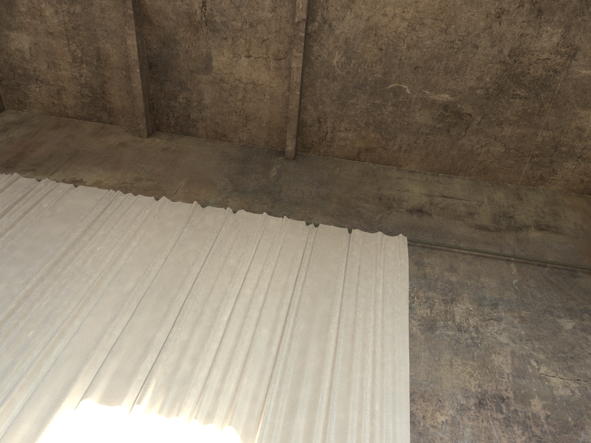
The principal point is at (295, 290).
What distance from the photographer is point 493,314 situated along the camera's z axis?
24.3ft

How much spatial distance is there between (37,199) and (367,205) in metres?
5.72

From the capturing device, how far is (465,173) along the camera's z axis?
10.6 metres

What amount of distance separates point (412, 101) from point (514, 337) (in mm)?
5217

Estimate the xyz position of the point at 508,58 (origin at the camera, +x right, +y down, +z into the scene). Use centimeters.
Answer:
(383, -417, 913)

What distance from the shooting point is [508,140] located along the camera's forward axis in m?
10.0

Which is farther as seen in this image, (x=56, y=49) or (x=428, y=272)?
(x=56, y=49)

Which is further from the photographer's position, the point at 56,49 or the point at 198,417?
the point at 56,49

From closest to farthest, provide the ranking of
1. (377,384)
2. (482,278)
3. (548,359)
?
(377,384), (548,359), (482,278)

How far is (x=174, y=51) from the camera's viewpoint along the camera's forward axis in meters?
10.00

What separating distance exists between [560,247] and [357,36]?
5.28 metres

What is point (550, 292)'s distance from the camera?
792cm

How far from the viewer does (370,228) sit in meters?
8.89

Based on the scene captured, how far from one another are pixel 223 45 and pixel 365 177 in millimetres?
3769

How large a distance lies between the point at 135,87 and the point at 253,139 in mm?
2551

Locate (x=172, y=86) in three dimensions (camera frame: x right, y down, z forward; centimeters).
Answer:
(-253, -419, 1045)

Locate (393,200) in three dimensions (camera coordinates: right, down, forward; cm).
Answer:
(188, -172, 971)

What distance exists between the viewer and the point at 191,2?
9376mm

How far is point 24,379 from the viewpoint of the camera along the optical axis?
562cm

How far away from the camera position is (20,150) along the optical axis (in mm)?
10025

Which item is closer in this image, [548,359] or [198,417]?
[198,417]

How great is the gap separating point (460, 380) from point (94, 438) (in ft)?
14.2

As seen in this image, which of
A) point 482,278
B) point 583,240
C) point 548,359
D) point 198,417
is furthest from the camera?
point 583,240
